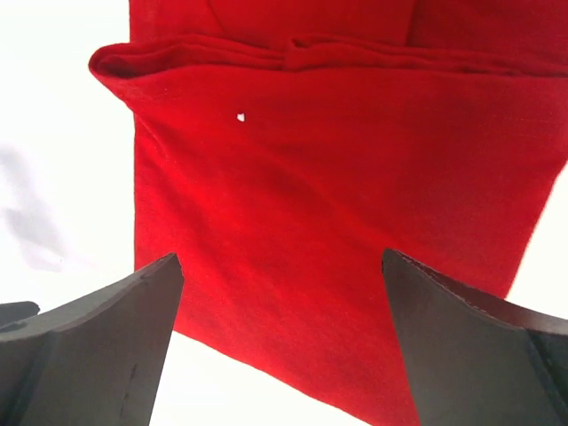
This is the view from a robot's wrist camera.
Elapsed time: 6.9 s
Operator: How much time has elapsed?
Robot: 6.9 s
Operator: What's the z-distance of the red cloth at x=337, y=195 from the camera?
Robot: 190 millimeters
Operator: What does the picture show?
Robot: A folded red cloth lies on a white surface, with two dark gripper fingers at the bottom of the view.
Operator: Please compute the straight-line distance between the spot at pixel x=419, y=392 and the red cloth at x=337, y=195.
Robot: 107 millimeters
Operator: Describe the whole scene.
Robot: A plain red cloth with folds near the top is spread over a bright white surface. Two dark gripper fingers reach in from the bottom of the view, and a tiny white speck sits on the fabric.
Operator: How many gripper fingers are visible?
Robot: Two
